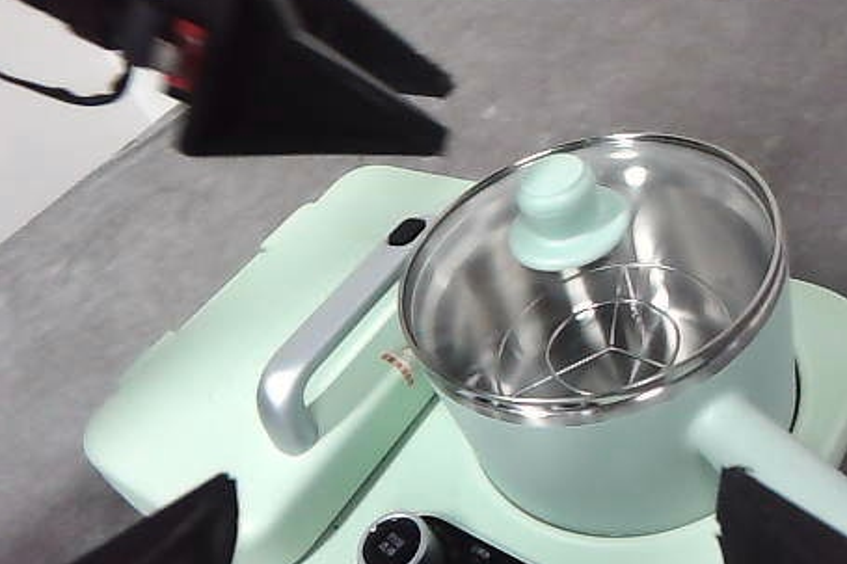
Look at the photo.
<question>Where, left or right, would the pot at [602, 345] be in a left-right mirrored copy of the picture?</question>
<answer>Left</answer>
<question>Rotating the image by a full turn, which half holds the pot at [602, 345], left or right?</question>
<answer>Right</answer>
